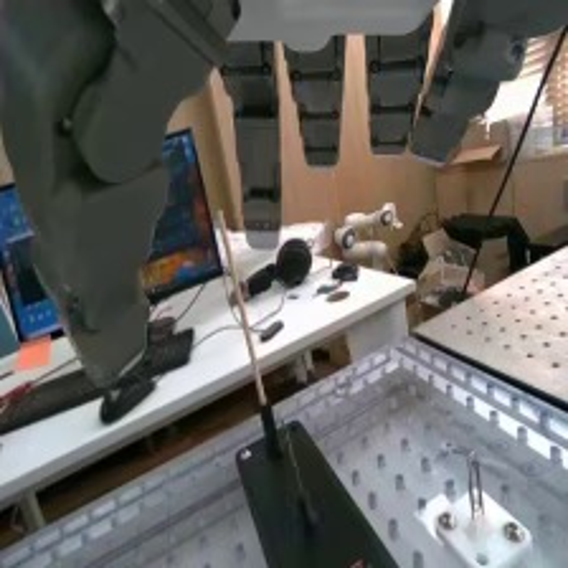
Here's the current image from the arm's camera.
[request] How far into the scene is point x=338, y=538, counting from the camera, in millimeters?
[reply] ~230 mm
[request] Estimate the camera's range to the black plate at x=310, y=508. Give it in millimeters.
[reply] ~246 mm
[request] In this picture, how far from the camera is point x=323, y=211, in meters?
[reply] ~2.814 m
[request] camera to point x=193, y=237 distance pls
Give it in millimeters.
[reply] ~979 mm
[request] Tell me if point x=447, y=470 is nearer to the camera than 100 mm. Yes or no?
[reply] No
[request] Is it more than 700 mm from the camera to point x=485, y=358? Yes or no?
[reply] No
